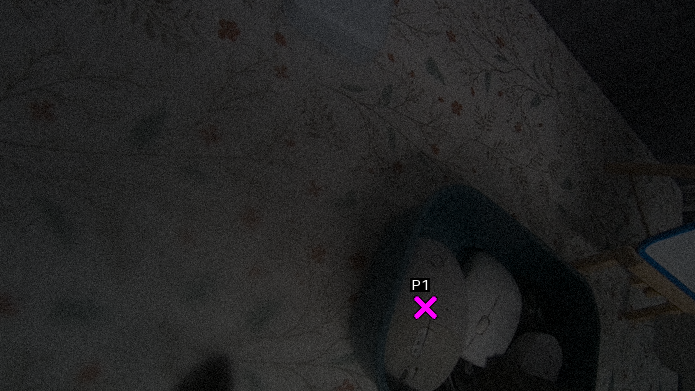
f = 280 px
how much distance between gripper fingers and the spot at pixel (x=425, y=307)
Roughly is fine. 103 mm
